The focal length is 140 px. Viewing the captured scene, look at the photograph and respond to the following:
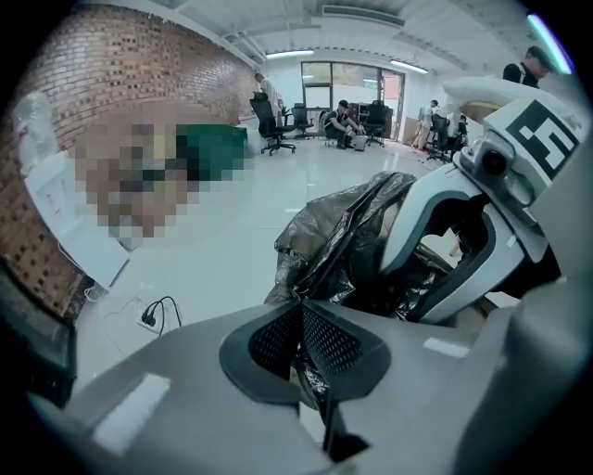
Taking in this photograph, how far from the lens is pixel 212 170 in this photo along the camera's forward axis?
151.7 centimetres

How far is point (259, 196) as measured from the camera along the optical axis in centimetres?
107.7

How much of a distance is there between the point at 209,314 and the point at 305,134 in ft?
16.881

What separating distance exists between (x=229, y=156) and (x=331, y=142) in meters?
2.294

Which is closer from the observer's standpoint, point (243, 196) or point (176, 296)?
point (176, 296)

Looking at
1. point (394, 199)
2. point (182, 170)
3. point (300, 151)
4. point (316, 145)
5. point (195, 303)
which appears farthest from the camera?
point (316, 145)

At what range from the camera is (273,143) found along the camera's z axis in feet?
7.973

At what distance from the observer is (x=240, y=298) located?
475 mm

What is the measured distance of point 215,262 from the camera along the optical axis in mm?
607

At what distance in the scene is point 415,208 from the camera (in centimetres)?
9.5

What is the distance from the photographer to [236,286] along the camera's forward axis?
20.22 inches

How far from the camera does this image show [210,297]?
1.555 ft

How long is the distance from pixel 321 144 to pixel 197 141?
8.789ft

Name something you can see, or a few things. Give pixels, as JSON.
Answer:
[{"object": "film", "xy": [320, 251]}]

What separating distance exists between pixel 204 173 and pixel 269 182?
99.1cm

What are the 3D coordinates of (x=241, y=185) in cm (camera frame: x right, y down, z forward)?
(-58.0, -48.1, 131.1)

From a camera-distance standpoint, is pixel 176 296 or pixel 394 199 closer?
pixel 394 199

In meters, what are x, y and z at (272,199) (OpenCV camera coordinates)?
(-0.194, -0.244, 1.014)
